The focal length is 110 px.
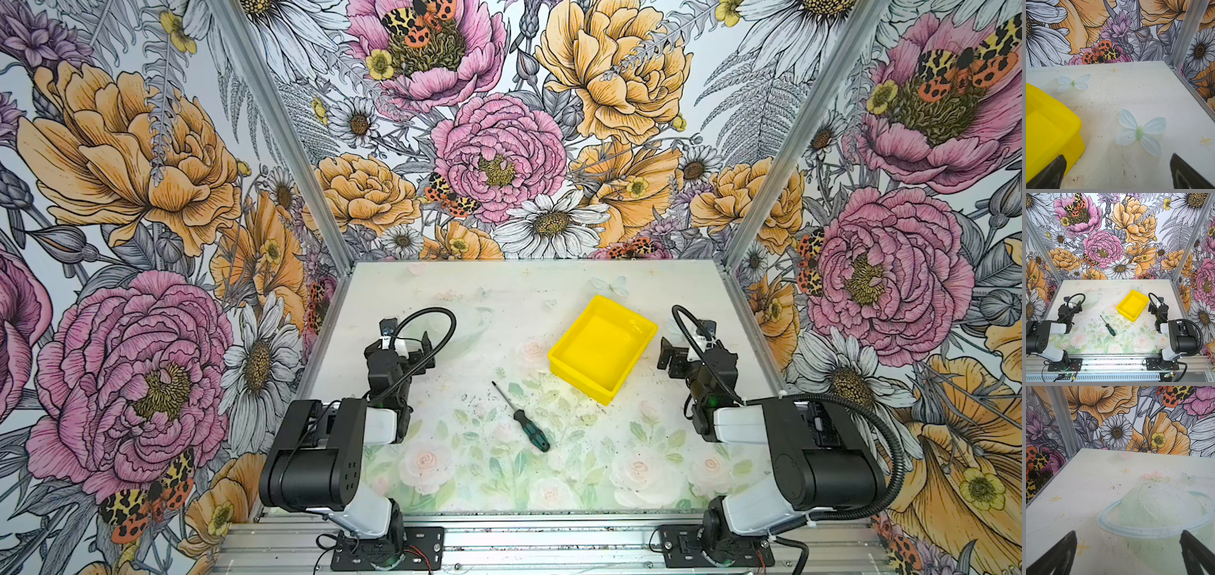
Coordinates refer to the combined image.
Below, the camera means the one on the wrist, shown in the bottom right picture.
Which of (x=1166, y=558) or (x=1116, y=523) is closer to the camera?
(x=1166, y=558)

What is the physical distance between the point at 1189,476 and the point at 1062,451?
47.5 cm

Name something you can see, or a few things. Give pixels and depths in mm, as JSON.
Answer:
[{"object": "ringed planet", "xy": [1158, 514], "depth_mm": 235}]

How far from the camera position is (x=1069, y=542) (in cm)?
8.8

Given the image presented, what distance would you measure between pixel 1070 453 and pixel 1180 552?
0.490m

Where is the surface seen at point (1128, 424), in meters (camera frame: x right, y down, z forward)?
(0.031, -0.200, 0.402)

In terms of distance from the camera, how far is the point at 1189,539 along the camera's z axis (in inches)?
3.15

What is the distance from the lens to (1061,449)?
0.436 m

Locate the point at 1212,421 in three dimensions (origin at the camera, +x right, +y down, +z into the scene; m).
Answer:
(0.319, -0.191, 0.333)

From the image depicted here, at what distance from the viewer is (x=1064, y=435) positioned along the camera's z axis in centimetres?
43.9

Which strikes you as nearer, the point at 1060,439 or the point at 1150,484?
the point at 1150,484

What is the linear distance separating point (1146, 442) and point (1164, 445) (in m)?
0.077

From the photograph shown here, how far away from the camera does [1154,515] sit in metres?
0.233

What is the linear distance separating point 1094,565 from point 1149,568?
0.090 meters

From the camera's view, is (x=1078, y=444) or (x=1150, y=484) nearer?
(x=1150, y=484)

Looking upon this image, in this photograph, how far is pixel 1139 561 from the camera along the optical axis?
6.95 inches

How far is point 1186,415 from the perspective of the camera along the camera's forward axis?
0.341 metres

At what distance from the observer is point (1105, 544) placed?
20.0cm
